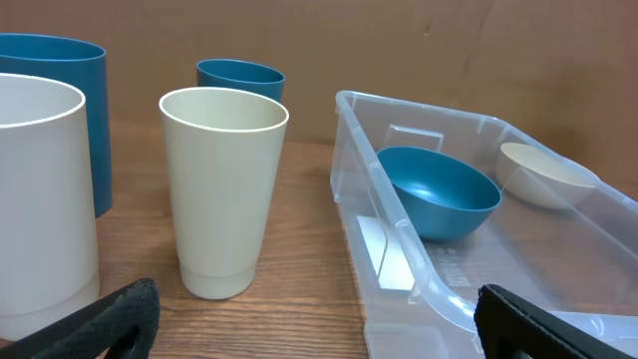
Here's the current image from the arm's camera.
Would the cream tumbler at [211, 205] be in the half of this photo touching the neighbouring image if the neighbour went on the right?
no

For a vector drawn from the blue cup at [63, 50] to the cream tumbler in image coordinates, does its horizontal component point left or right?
right

